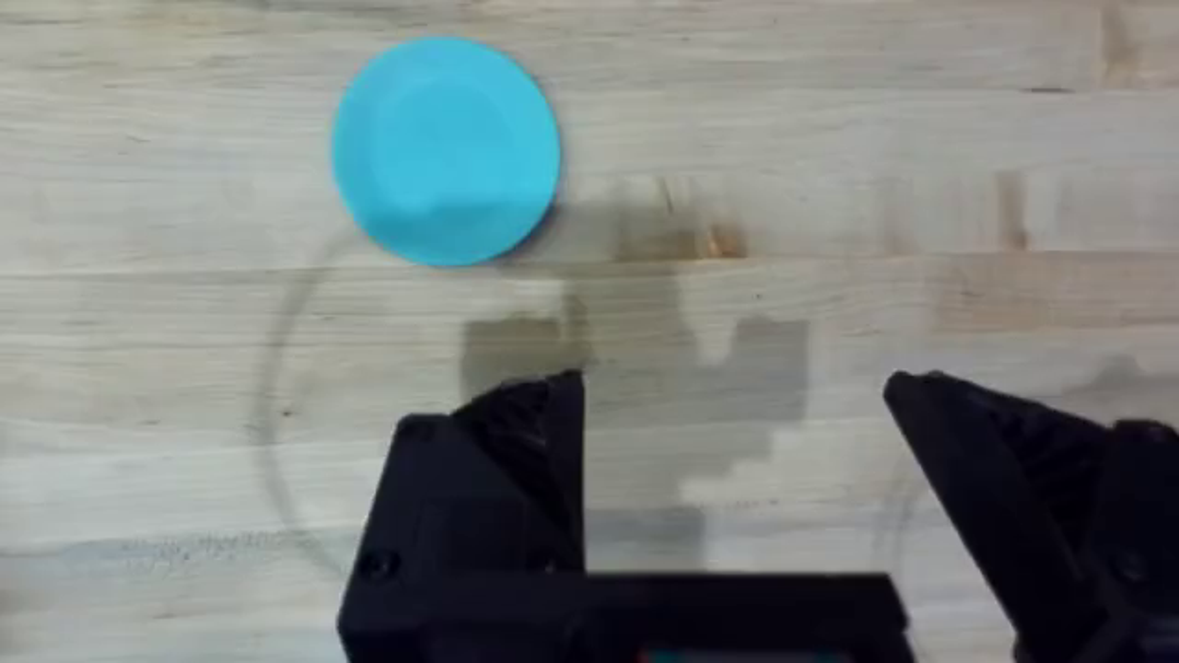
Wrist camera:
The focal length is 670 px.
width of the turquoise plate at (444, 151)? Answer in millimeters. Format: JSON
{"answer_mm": 116}

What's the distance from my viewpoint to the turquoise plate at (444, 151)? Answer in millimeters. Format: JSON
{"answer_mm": 347}

